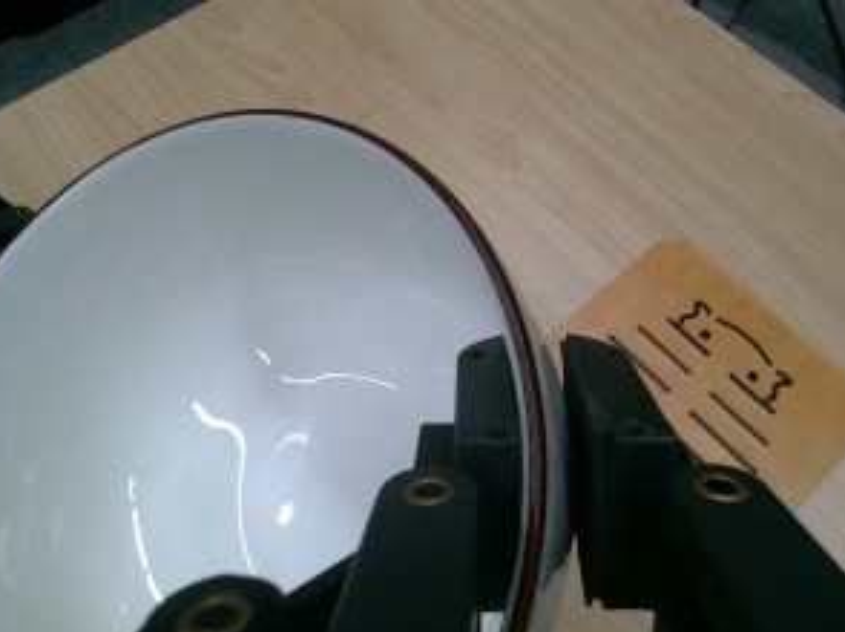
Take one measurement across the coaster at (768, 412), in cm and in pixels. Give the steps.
True size: about 14.0 cm
Edges: (607, 288), (842, 459)
Apparent size = sqrt((842 - 607)^2 + (459 - 288)^2) = 291 px
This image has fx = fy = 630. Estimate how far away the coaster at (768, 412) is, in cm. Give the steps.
Depth = focal length * true size / apparent size = 630 * 14.0 / 291 = 30.3 cm
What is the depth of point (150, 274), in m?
0.168
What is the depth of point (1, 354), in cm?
16.1
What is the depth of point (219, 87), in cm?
39.1
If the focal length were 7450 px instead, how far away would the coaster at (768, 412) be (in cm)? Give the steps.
Depth = focal length * true size / apparent size = 7450 * 14.0 / 291 = 358.4 cm
